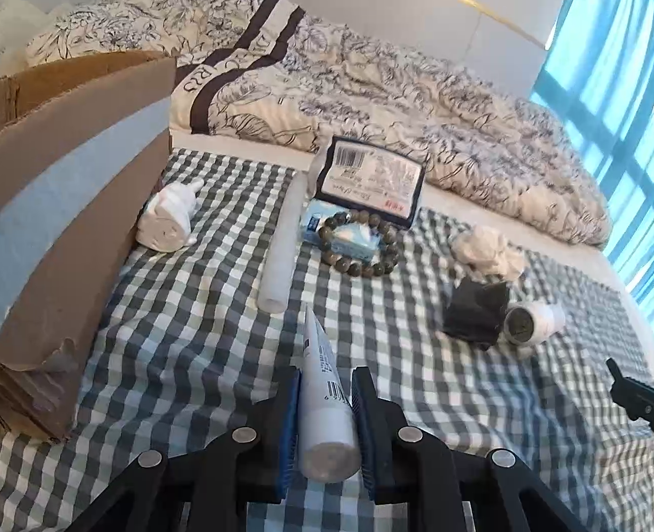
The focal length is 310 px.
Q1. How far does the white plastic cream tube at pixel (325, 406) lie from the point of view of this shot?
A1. Roughly 9 cm.

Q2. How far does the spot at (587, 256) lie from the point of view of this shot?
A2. Roughly 52 cm.

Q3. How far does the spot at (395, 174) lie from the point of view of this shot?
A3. Roughly 33 cm.

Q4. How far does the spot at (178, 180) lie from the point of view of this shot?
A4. Roughly 31 cm.

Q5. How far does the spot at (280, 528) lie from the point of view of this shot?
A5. Roughly 11 cm.

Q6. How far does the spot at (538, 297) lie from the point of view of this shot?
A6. Roughly 32 cm.

